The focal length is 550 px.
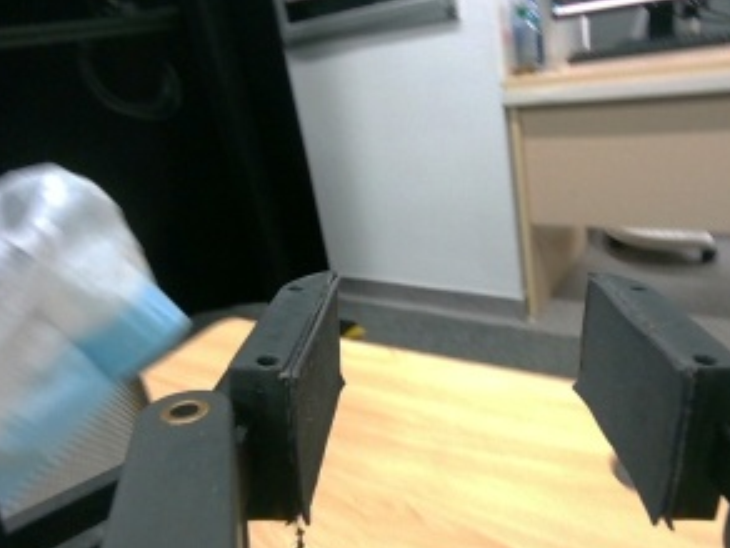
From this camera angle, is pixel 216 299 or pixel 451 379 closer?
pixel 451 379

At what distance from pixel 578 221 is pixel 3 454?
1499 mm

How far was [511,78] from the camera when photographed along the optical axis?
142.9 centimetres

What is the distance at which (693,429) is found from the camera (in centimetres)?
6.6

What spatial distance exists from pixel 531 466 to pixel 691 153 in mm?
1137

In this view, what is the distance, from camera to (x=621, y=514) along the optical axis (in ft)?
1.162

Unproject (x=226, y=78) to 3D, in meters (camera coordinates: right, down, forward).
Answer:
(-0.380, -0.541, 1.548)

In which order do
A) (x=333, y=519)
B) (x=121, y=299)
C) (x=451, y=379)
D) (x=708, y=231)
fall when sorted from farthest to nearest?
1. (x=708, y=231)
2. (x=451, y=379)
3. (x=333, y=519)
4. (x=121, y=299)

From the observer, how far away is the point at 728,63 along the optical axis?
1.134 meters

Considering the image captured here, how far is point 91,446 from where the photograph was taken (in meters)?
0.233

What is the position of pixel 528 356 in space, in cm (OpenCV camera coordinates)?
(48.0, 24.1, 154.8)

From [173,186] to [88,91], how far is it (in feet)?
1.074

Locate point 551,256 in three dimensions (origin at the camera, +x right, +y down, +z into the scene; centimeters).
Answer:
(63.1, -5.9, 178.6)

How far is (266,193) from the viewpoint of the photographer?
5.612 feet

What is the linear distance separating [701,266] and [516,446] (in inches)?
65.83

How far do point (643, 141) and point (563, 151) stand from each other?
0.205 meters

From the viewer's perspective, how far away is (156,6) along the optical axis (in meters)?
1.499

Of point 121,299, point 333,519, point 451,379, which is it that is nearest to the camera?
point 121,299

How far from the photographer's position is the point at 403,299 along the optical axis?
199.6 cm

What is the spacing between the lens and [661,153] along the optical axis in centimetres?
127.3

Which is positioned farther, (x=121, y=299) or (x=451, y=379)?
(x=451, y=379)

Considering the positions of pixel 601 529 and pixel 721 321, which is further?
pixel 721 321

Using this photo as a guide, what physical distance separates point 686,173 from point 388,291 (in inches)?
42.42
